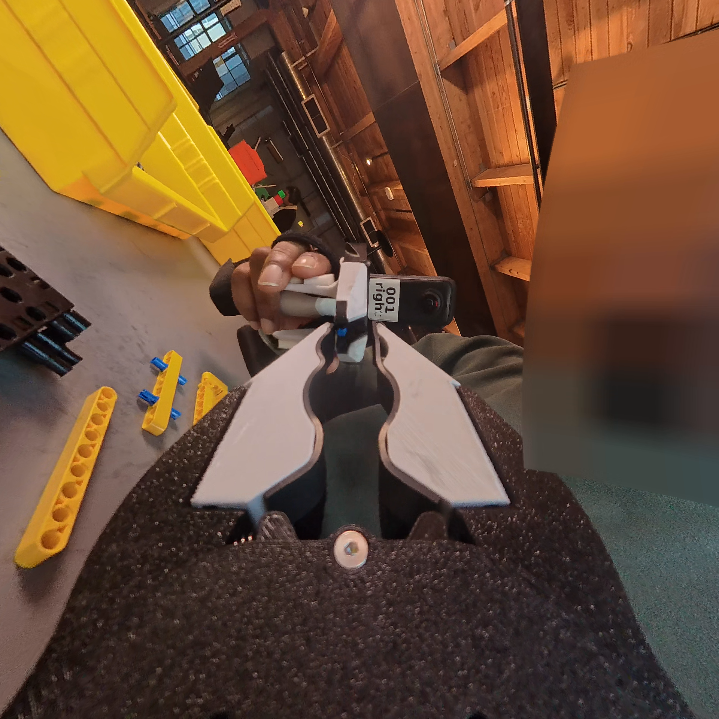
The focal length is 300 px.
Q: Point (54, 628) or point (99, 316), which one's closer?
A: point (54, 628)
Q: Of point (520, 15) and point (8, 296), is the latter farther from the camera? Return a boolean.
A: false
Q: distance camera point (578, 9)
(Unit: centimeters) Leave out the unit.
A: 218.5
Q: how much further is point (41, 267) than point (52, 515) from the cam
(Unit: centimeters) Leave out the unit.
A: 6.0
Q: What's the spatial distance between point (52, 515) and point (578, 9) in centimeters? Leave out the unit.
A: 372.5
